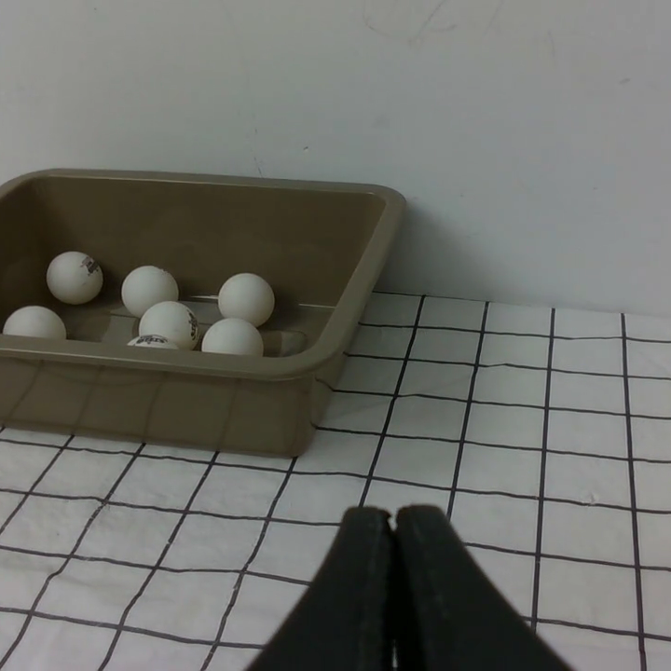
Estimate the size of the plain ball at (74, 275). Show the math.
Physical size ~ 4.0 cm
Endpoints: (74, 251), (74, 304)
Size in the image = 304 - 251 = 53 px
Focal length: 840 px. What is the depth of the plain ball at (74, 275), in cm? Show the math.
Distance from the camera = focal length * physical size / size in the image = 840 * 4.0 / 53 = 63.4 cm
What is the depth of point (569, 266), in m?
0.599
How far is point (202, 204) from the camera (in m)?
0.614
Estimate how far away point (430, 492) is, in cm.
47.3
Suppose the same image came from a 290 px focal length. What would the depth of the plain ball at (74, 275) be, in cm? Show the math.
Distance from the camera = focal length * physical size / size in the image = 290 * 4.0 / 53 = 21.9 cm
